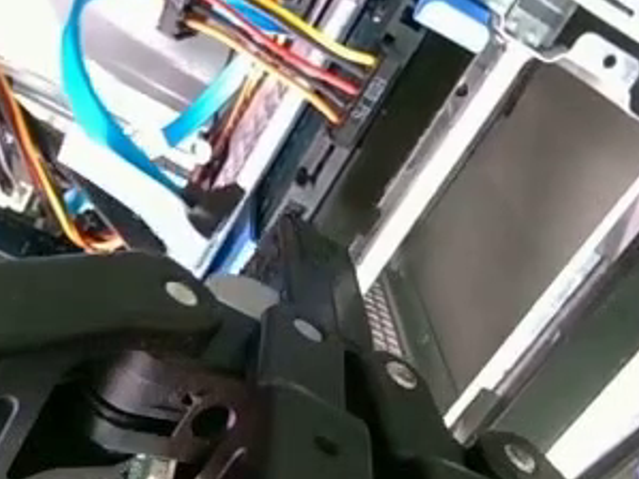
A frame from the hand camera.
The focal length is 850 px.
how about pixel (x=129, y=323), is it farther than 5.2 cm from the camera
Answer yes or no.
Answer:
yes
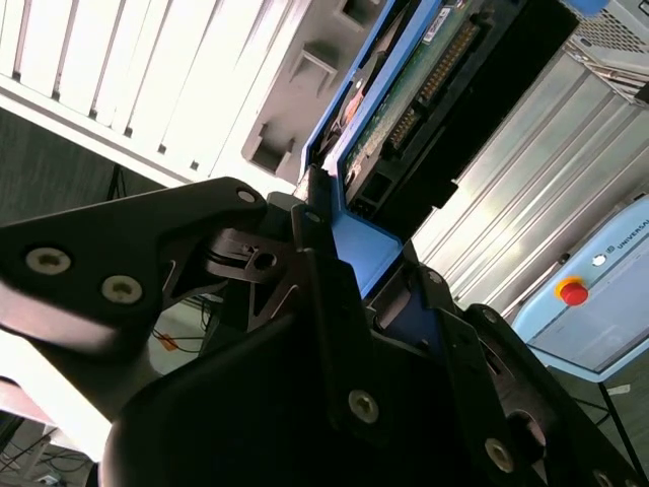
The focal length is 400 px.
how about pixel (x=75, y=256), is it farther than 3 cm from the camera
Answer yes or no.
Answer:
yes
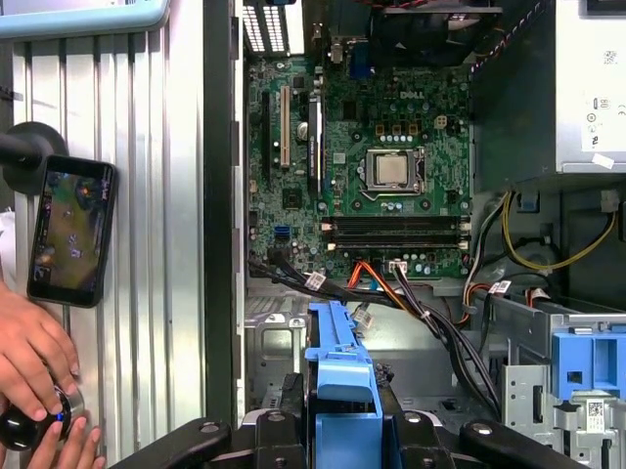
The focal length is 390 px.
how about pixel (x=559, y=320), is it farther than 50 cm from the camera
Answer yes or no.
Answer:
no
